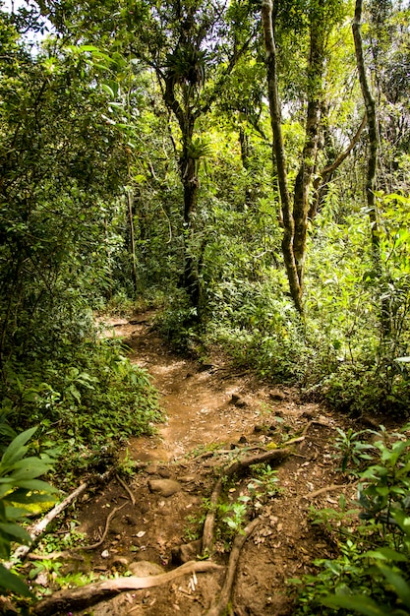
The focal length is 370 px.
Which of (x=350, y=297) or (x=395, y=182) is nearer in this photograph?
(x=350, y=297)

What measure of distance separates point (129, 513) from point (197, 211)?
7686 millimetres

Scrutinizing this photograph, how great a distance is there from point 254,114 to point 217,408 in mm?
7784

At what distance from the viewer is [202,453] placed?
4.97m

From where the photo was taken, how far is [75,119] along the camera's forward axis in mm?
4355

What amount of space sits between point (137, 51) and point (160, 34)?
25.9 inches

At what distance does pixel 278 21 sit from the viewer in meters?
8.10

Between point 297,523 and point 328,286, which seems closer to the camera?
point 297,523

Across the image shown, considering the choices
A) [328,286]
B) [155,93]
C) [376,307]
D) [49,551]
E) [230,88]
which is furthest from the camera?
[155,93]

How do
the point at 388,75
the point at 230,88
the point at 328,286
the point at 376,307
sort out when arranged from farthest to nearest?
the point at 388,75
the point at 230,88
the point at 328,286
the point at 376,307

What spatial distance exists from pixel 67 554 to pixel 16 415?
1620 millimetres

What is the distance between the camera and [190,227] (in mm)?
9930

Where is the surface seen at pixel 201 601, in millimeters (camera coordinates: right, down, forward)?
(-28, 2102, 2676)

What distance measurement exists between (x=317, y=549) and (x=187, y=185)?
850 cm

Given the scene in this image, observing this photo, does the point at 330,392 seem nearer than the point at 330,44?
Yes

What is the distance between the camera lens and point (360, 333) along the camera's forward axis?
19.8 feet

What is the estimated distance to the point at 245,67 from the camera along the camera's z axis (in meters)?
8.76

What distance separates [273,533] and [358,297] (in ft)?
11.5

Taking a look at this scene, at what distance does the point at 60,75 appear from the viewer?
12.7 feet

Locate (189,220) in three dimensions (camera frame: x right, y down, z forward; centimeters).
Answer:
(-41, -228, 978)

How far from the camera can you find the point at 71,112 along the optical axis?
447 centimetres

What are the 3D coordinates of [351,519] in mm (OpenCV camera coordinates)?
(1232, 1773, 3141)

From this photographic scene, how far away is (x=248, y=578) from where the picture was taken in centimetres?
281
